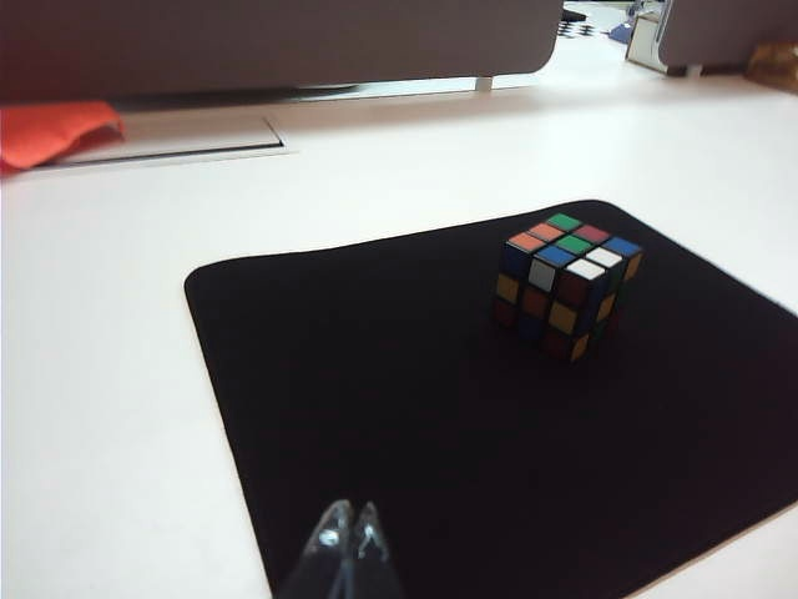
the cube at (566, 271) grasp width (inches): 3
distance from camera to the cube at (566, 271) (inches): 12
